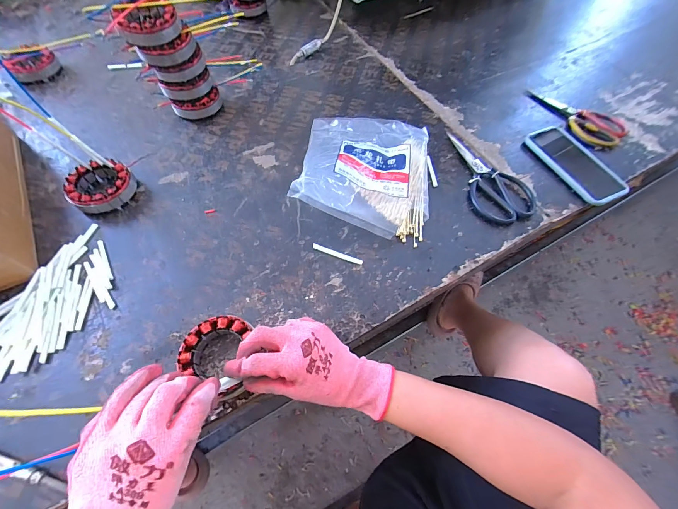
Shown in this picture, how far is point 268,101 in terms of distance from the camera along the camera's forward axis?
1.923 feet

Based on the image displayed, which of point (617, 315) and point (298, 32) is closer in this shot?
point (298, 32)

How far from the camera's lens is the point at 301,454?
2.565ft

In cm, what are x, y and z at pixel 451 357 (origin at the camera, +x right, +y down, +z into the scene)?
(33.2, 30.3, 89.3)

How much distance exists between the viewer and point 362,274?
1.356 ft

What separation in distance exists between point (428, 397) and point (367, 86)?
22.84 inches

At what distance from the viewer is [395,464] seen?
18.04 inches

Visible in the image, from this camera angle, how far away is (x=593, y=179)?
1.752 feet

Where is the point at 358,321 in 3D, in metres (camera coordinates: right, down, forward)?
(0.024, 0.084, 0.380)

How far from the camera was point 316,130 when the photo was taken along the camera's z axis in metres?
0.54

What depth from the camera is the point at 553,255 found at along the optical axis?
1.04 metres

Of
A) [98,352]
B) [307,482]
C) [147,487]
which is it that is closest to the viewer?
[147,487]

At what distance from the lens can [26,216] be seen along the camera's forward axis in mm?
424

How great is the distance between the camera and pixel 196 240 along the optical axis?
0.43 meters

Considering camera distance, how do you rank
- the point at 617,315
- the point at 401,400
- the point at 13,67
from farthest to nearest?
the point at 617,315, the point at 13,67, the point at 401,400

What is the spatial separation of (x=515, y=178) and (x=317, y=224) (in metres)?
0.33

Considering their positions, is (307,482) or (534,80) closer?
(534,80)

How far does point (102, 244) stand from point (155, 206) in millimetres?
87

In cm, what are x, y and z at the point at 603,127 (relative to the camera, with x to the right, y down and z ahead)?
(49.5, -23.7, 56.5)

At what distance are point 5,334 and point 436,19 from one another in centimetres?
102.5

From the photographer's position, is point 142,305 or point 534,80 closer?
point 142,305

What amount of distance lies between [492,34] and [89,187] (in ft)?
3.03

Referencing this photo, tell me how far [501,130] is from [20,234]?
0.77 m
